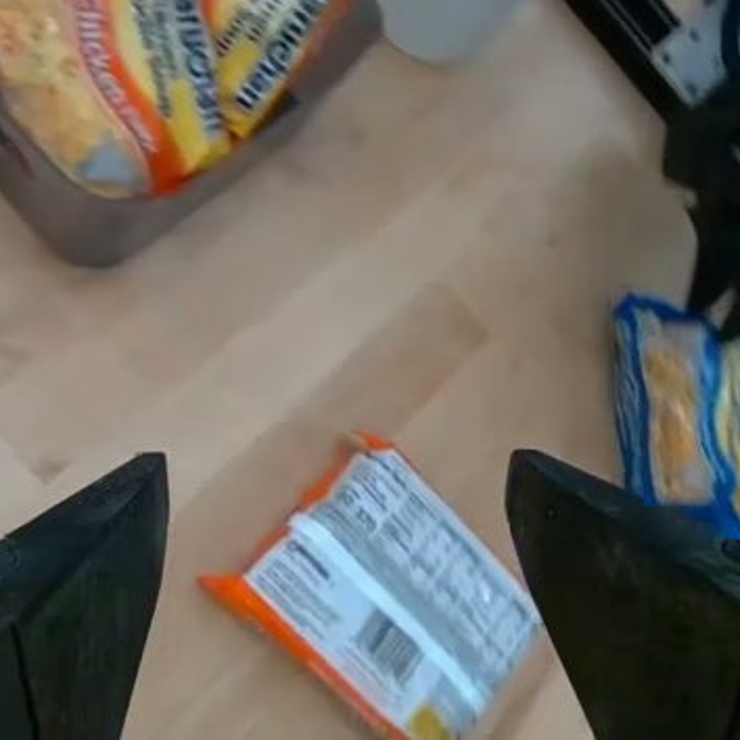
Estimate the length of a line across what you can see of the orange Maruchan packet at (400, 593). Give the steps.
Actual size: about 9.8 cm
Edge pixels: (316, 672), (468, 532)
Apparent size = sqrt((468 - 316)^2 + (672 - 532)^2) = 207 px
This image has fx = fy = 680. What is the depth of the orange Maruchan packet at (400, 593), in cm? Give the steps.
Distance = focal length * actual size / apparent size = 680 * 9.8 / 207 = 32.2 cm
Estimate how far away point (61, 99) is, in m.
0.293
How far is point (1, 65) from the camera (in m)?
0.279
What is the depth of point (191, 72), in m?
0.326
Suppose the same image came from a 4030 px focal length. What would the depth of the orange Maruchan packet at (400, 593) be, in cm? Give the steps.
Distance = focal length * actual size / apparent size = 4030 * 9.8 / 207 = 190.8 cm
